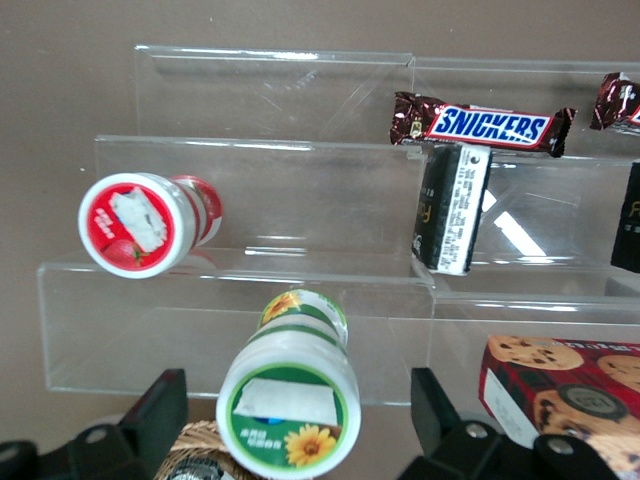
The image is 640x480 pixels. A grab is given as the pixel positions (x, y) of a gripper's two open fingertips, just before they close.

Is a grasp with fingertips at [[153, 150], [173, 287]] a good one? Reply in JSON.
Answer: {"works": true}

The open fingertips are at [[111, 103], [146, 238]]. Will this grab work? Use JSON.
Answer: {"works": false, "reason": "finger_hits_object"}

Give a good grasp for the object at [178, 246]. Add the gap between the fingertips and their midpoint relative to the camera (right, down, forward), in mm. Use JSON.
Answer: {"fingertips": [[137, 155], [175, 284]], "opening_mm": 78, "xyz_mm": [-97, -11, 223]}

